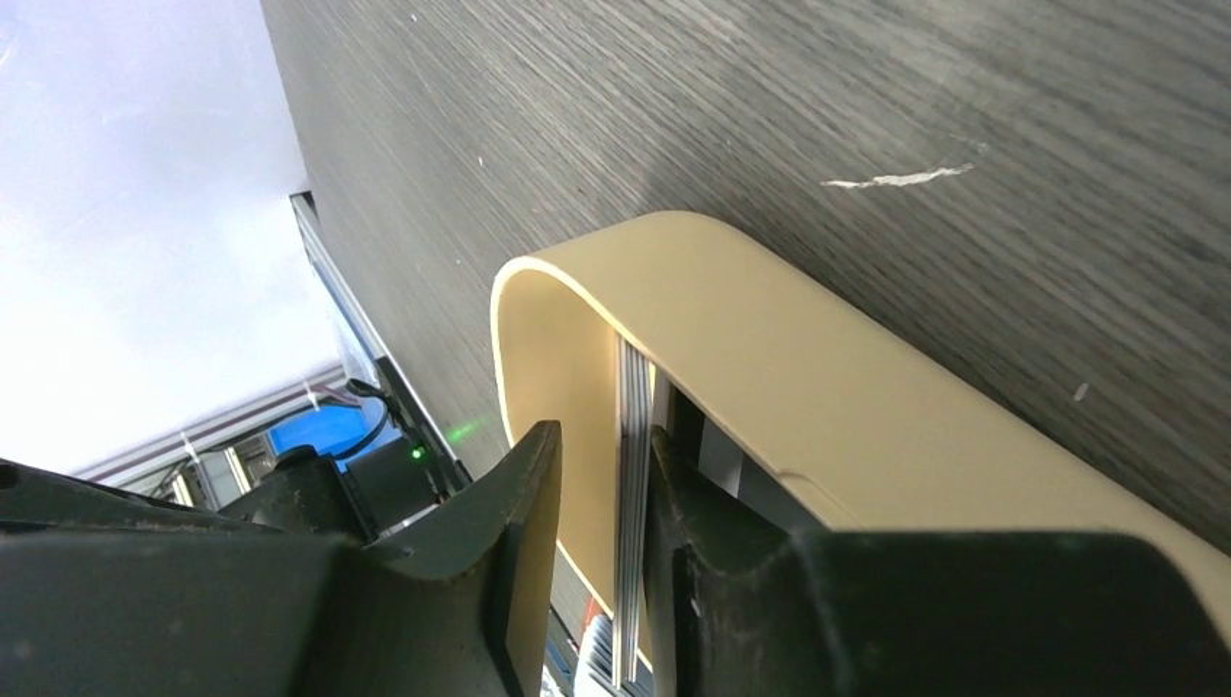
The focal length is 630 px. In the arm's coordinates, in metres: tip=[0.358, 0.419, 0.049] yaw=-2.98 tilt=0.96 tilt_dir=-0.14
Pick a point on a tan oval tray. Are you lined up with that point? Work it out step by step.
Tan oval tray: pixel (894, 450)
Going straight down, the gripper lands at: (700, 379)
Error right in the picture ≈ 0.063 m
Error up in the picture ≈ 0.040 m, ignoring height (the point only appears below the landing spot because of the viewpoint)
Picture right, in the arm's axes = (cos(yaw), sin(yaw)) = (cos(-2.98), sin(-2.98)) = (-0.987, -0.161)
Picture up, in the arm's axes = (-sin(yaw), cos(yaw)) = (0.161, -0.987)
Move = error right × picture right + error up × picture up = 0.063 × (-0.987, -0.161) + 0.040 × (0.161, -0.987) = (-0.056, -0.050) m
Target = tip + move = (0.358, 0.419) + (-0.056, -0.050) = (0.302, 0.369) m
Length of the move = √((-0.056)² + (-0.050)²) = 0.075 m
Lined up (within 0.02 m)? 0.075 ≥ 0.02, so no
